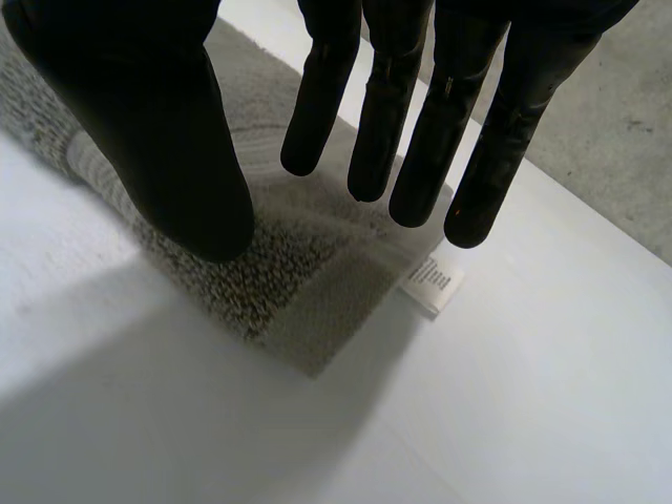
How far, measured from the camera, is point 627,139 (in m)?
0.52

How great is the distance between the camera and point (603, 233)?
0.49 metres

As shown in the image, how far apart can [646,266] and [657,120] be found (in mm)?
179

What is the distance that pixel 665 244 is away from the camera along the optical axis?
53.4 cm

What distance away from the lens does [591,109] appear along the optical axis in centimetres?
52.6

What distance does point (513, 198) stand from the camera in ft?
1.44

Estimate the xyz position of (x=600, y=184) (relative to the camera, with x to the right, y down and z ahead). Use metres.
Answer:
(0.358, -0.086, 0.549)

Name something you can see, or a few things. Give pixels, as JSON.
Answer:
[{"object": "small white label", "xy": [433, 285]}]

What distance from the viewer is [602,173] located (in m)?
0.54

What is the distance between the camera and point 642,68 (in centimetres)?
48.8

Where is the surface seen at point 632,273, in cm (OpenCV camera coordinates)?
(32.1, 2.7, 43.8)

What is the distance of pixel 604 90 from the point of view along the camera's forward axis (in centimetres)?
51.3
